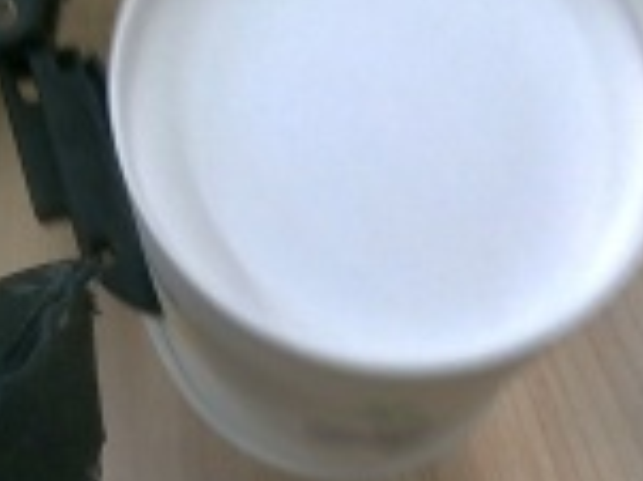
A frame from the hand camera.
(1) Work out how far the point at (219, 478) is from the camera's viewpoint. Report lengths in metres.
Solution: Estimated at 0.239 m.
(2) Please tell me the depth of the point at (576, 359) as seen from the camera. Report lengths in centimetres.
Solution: Depth: 23.4 cm.
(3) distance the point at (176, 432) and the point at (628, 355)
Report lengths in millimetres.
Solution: approx 120 mm
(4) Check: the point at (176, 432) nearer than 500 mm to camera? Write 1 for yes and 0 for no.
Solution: 1
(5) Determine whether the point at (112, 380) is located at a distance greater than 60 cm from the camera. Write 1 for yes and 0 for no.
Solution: 0
